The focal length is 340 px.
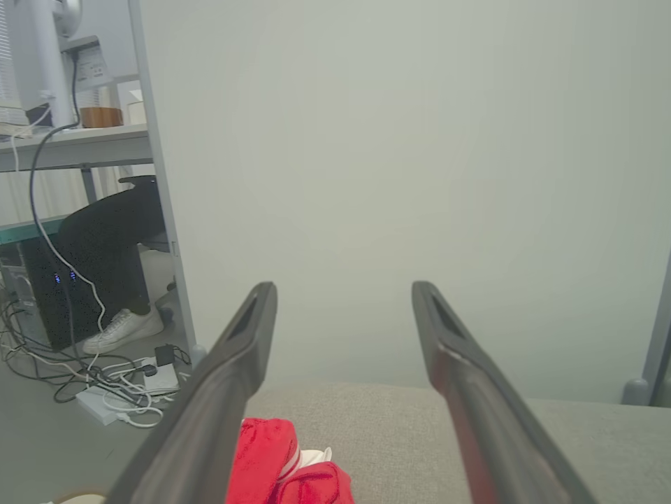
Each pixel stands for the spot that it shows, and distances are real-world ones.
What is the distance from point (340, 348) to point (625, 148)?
0.65m

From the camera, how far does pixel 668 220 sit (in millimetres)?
545

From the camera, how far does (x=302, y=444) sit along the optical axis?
36.7cm

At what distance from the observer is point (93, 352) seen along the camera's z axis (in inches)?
54.22

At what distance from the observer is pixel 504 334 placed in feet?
2.17

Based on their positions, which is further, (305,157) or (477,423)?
(305,157)

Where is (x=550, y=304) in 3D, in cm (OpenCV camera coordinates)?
(40.8, 9.9, 62.7)

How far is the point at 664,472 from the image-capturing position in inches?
10.95

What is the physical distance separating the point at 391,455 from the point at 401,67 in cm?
59.0

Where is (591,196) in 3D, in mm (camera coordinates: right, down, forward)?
(440, -96, 570)

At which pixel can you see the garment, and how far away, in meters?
[282,469], 0.278 meters

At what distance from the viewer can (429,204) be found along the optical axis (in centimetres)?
64.5

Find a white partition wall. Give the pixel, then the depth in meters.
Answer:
(425, 176), 0.635 meters

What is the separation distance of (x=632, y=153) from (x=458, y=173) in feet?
0.92

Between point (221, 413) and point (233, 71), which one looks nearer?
point (221, 413)

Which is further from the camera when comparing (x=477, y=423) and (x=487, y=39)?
(x=487, y=39)

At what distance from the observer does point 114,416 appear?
98.8 centimetres

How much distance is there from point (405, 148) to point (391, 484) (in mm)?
526

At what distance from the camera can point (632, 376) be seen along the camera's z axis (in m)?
0.62
